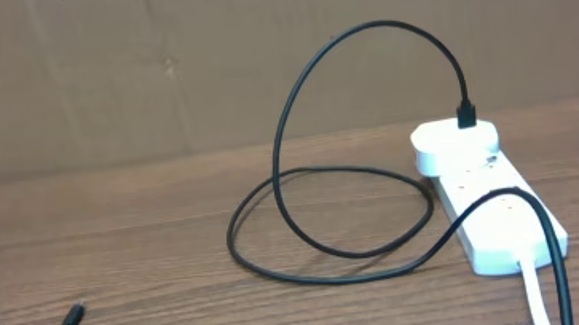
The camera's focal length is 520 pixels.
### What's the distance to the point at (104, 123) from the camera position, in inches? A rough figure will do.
25 inches

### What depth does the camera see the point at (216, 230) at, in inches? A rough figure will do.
19 inches

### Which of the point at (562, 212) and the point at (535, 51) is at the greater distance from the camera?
the point at (535, 51)

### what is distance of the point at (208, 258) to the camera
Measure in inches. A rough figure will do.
17 inches

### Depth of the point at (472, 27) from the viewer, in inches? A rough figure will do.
23 inches

